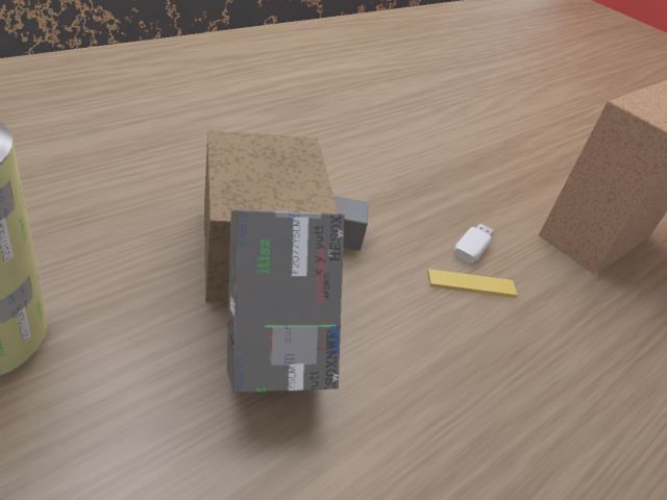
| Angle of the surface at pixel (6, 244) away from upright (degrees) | 0 deg |
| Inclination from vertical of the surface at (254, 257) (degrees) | 39 deg |
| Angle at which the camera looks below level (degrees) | 40 deg |
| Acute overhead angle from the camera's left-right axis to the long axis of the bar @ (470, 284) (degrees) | 0 deg |
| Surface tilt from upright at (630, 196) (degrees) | 0 deg |
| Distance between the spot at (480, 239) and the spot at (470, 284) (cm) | 5cm |
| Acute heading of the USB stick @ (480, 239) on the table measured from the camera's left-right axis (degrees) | 56 deg |
